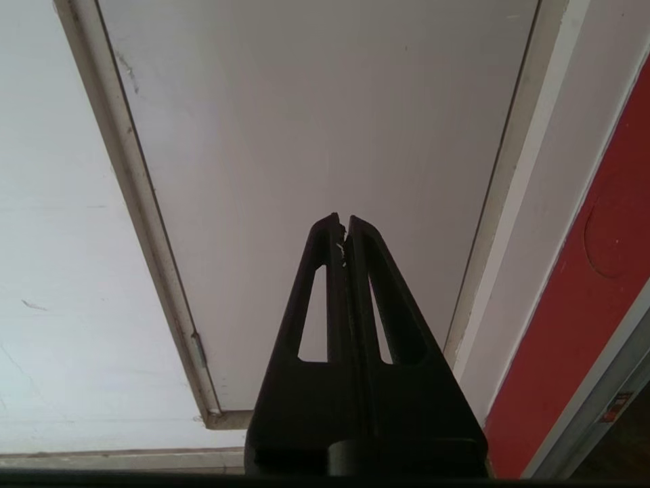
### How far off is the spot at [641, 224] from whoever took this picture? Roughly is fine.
Roughly 0.52 metres.

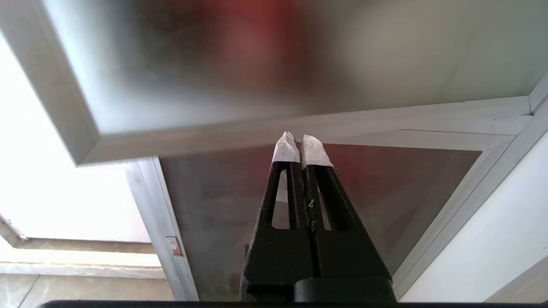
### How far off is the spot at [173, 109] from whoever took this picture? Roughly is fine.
Roughly 0.39 metres.

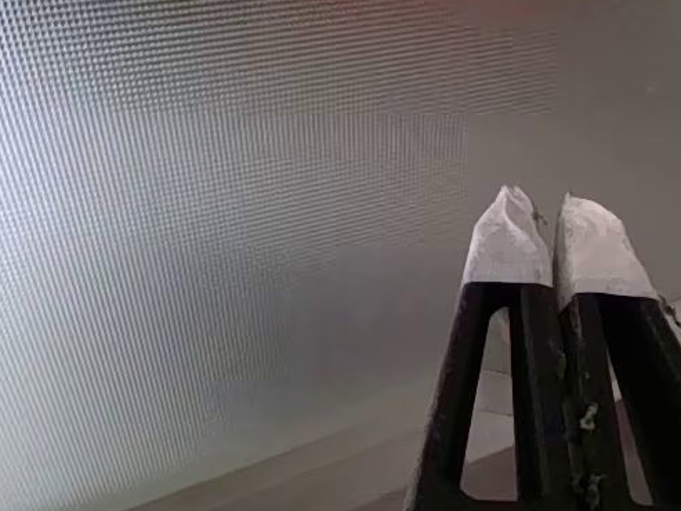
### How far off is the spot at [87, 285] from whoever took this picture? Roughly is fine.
Roughly 0.17 metres.

